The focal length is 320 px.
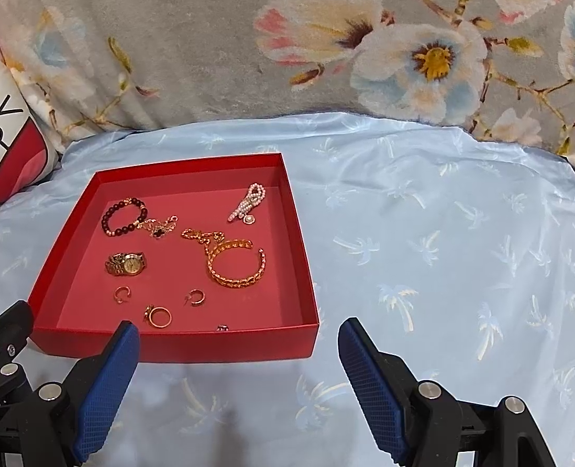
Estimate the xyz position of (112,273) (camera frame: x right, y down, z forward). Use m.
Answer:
(-0.176, 0.040, 0.294)

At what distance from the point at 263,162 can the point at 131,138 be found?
10.32 inches

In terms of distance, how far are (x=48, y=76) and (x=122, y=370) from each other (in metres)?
0.591

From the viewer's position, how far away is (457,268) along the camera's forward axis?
31.4 cm

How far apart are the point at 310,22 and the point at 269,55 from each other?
0.264ft

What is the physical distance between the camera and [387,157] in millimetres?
425

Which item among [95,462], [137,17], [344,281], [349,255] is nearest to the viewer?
[95,462]

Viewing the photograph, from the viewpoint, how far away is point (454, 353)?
9.66 inches

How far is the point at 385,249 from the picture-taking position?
0.337 m

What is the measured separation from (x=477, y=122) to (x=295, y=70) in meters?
0.326

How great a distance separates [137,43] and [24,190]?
34.6 cm

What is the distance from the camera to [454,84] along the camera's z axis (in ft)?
1.391

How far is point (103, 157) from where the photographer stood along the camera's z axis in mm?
439

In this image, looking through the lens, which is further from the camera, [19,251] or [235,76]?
[235,76]

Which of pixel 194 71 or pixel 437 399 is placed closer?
pixel 437 399

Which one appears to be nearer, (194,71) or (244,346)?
(244,346)

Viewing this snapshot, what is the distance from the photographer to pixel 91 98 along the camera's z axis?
1.514ft

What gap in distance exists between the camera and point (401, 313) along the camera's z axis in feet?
0.915

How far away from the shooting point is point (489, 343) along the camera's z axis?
0.250 metres

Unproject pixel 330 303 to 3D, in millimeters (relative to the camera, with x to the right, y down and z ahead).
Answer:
(39, 63, 288)

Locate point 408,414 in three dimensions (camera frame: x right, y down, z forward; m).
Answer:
(0.034, 0.046, 0.071)

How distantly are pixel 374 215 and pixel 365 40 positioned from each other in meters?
0.250

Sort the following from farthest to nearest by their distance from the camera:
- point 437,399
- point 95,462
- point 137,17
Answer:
1. point 137,17
2. point 95,462
3. point 437,399
